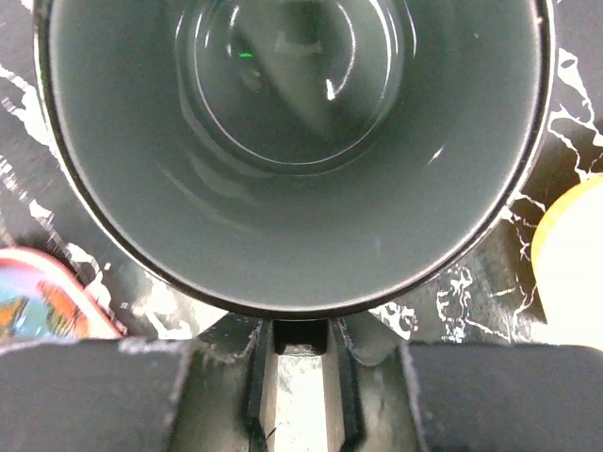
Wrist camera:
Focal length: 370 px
From the camera, how far is the spot at pixel (49, 200) (metres)? Digits only.
0.215
From the camera, how far is the spot at pixel (366, 326) (metres)? Digits only.
0.089
From the camera, how far is the spot at pixel (77, 265) (metres)? Digits only.
0.230
From the camera, how far is the spot at pixel (305, 84) (metres)? Digits only.
0.150
From the camera, how far is the spot at pixel (520, 114) (metres)? Digits only.
0.080
